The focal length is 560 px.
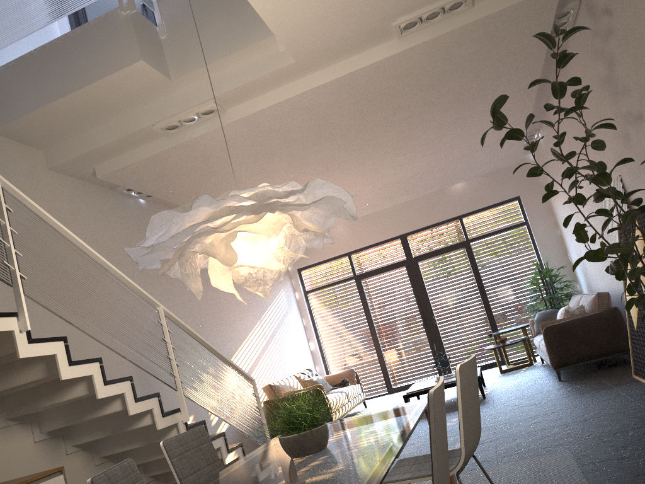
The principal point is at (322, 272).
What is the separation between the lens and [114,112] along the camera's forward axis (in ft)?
16.7

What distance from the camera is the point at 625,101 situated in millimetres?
4779

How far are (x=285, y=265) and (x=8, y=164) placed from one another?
349cm

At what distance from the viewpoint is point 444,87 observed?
19.1 feet

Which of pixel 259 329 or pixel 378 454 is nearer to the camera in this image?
pixel 378 454

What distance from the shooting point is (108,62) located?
4.53 metres

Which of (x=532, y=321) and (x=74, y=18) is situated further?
(x=532, y=321)

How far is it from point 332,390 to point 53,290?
20.1 ft

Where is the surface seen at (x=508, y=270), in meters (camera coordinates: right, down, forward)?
(3.48, -0.05, 10.43)

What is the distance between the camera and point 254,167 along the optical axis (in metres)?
6.56

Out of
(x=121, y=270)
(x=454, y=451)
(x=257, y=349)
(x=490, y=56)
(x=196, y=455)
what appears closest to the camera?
(x=454, y=451)

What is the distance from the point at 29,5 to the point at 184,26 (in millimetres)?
1289

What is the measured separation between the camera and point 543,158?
9.32 m

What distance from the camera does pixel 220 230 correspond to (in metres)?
2.39

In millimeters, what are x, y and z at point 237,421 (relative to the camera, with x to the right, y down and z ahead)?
(-830, 1450, 5424)

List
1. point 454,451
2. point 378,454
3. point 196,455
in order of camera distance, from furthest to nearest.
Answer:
point 196,455, point 454,451, point 378,454

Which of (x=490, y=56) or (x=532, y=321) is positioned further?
(x=532, y=321)

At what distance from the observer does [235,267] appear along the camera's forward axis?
2.54m

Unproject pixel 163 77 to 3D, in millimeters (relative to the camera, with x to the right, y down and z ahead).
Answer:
(-1359, -1664, 4765)

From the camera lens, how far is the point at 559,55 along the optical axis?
450 cm

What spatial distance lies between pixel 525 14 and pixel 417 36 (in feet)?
3.09

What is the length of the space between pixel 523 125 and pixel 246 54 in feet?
15.3

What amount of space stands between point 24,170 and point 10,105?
1.94 feet
